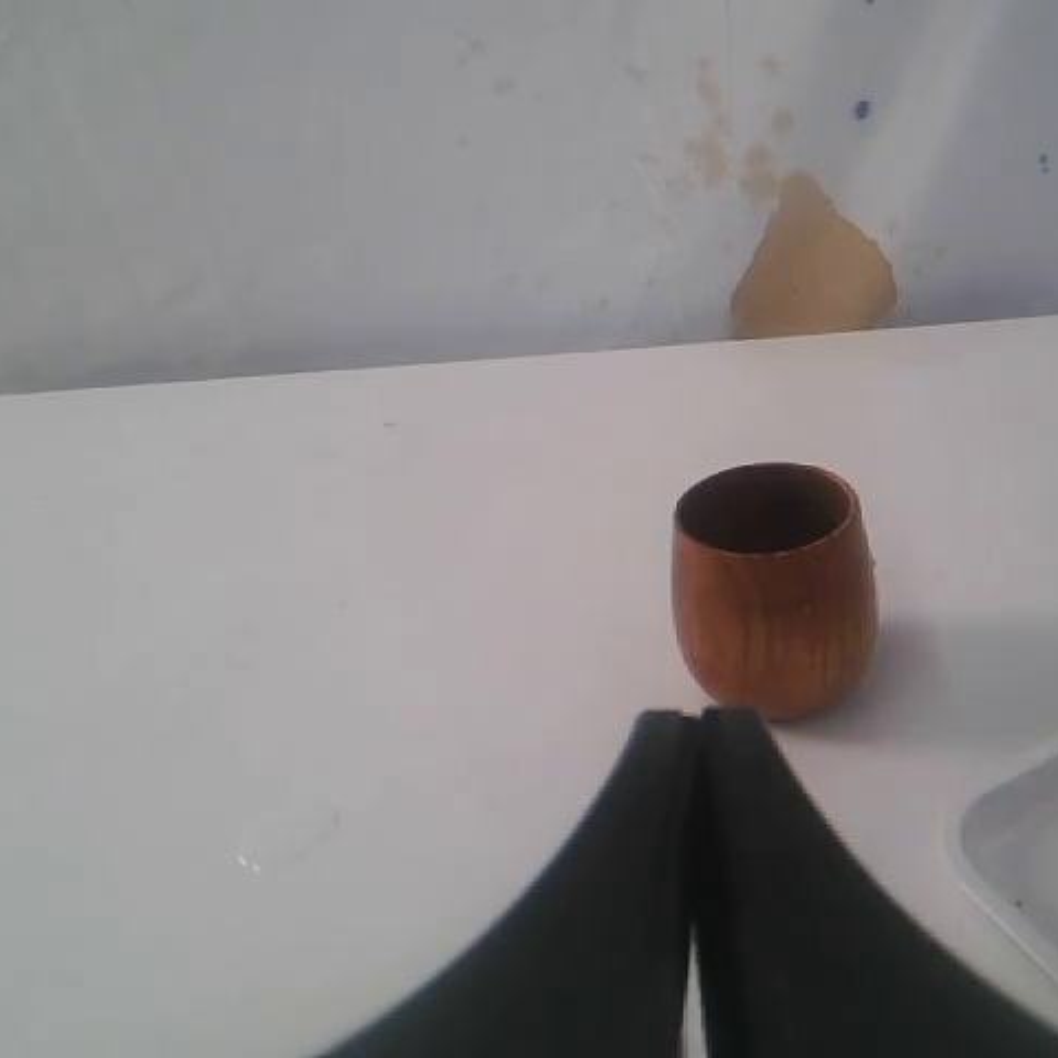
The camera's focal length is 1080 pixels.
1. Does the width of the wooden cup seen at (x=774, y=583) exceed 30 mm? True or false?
True.
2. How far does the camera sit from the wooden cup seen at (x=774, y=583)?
0.360 m.
